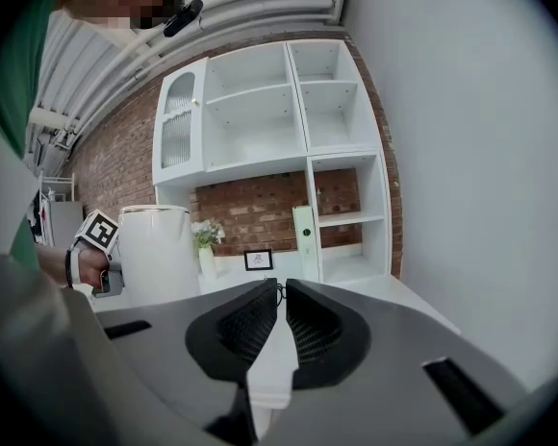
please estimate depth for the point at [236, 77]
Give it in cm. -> 58.9 cm.
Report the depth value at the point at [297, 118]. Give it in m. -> 0.469 m.
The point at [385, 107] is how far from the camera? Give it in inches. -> 25.4 in.
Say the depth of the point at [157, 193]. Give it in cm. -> 56.7 cm.
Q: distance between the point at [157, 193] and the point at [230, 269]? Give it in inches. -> 22.2 in.
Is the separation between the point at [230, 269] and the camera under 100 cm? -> Yes.
